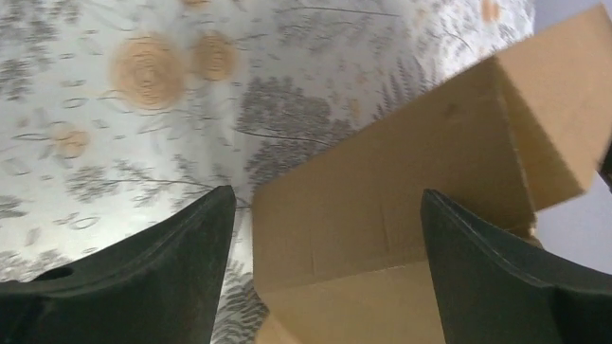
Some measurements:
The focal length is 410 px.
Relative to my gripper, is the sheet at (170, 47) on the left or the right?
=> left
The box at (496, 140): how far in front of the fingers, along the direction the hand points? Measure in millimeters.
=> ~10 mm
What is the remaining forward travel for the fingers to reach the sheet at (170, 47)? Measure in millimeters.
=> ~101 mm
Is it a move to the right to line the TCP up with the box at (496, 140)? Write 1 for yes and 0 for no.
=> 1
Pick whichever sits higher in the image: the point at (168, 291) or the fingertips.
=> the fingertips
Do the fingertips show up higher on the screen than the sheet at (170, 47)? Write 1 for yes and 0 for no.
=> 0
